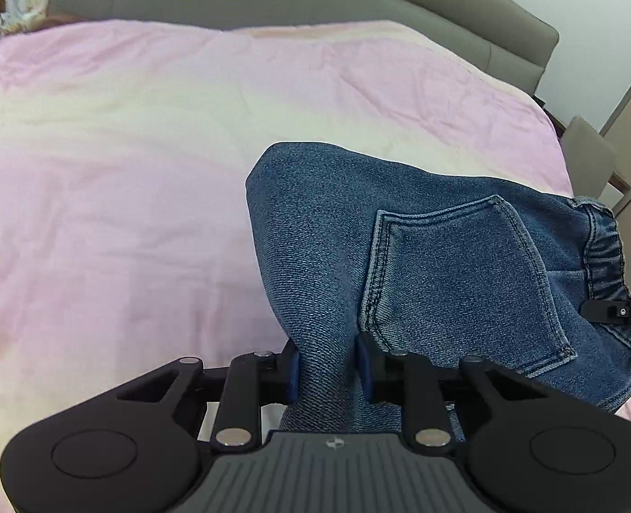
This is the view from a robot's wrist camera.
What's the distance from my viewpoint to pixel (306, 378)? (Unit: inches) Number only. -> 4.8
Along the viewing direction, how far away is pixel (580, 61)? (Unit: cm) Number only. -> 110.5
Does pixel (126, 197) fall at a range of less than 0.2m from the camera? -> nope
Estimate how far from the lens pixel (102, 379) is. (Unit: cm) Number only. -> 22.8
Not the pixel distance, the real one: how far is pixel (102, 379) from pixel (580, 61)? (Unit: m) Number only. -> 2.053
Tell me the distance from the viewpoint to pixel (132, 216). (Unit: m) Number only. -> 0.322
